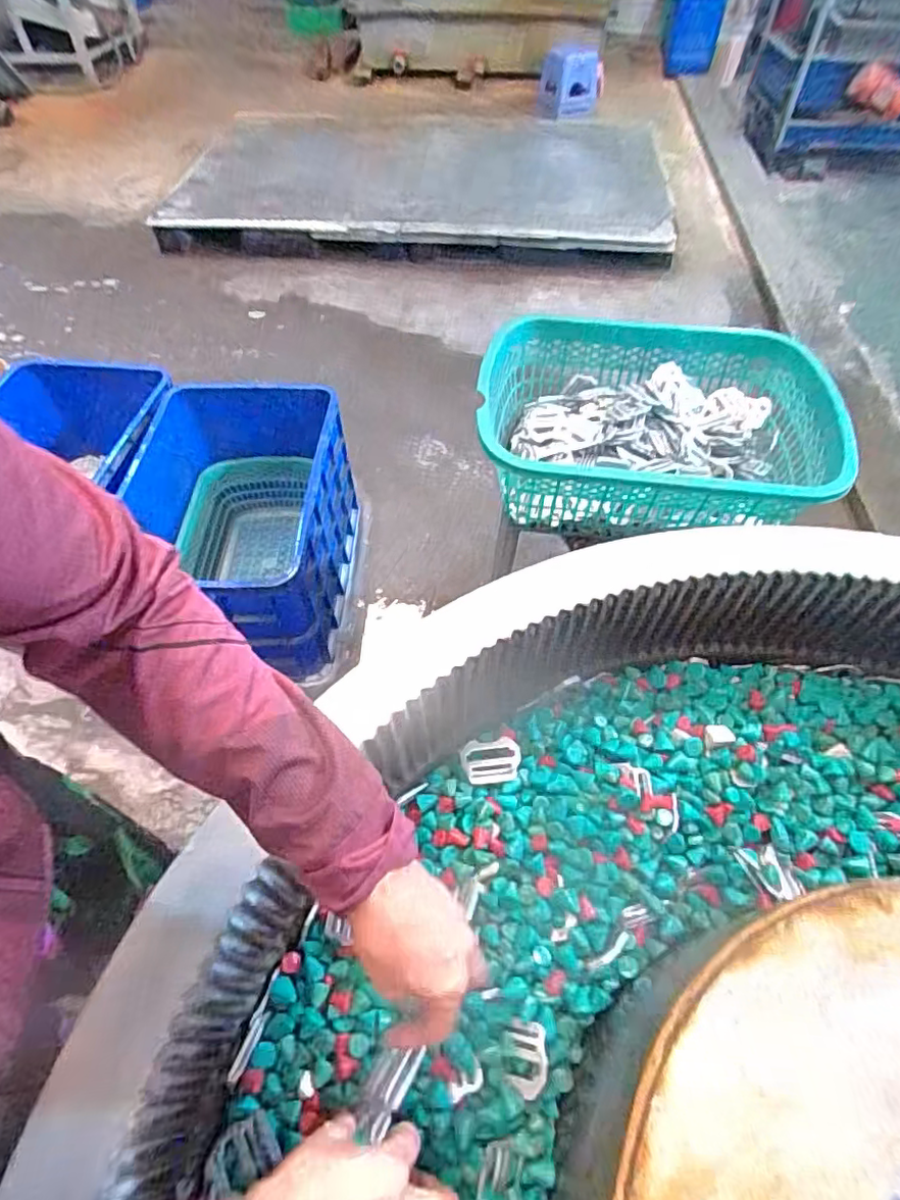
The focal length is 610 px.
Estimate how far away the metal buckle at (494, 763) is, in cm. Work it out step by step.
Opposite edges: (460, 760), (521, 760)
Physical size ≈ 6.0 cm
Size in the image = 521 - 460 = 61 px
Distance = focal length · physical size / size in the image = 610 · 6.0 / 61 = 60.0 cm
